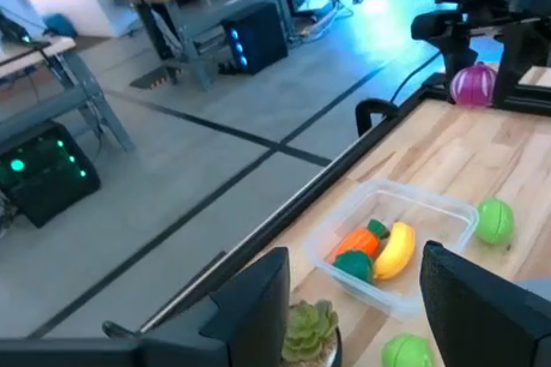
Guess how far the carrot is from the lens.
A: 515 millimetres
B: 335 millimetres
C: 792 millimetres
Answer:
A
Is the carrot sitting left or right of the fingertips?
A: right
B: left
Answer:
A
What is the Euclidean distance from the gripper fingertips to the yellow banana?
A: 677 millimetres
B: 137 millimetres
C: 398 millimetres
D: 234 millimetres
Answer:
C
